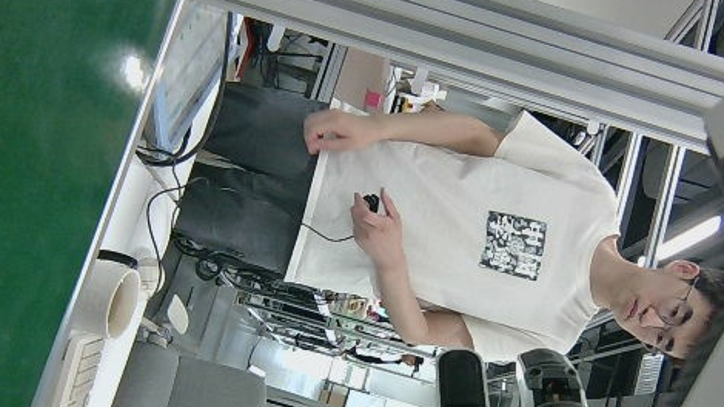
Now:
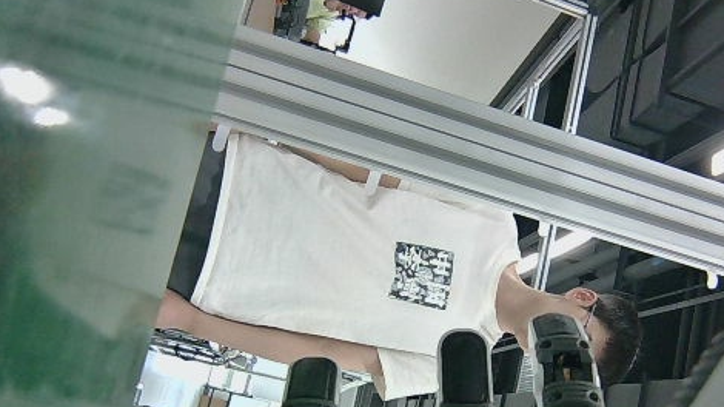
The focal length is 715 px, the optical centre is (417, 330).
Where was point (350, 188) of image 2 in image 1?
[444, 158]
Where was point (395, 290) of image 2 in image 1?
[485, 259]
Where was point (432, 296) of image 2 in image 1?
[522, 267]
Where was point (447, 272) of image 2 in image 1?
[539, 242]
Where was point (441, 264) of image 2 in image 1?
[533, 234]
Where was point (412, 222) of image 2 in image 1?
[505, 192]
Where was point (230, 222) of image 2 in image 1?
[327, 189]
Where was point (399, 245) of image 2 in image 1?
[491, 214]
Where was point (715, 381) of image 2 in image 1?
on the gripper
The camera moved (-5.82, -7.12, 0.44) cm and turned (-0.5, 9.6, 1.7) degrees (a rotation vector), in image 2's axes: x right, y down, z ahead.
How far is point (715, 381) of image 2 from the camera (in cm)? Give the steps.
Match in image 1: it moves with the camera, so can't triangulate
Estimated depth: about 8.2 cm
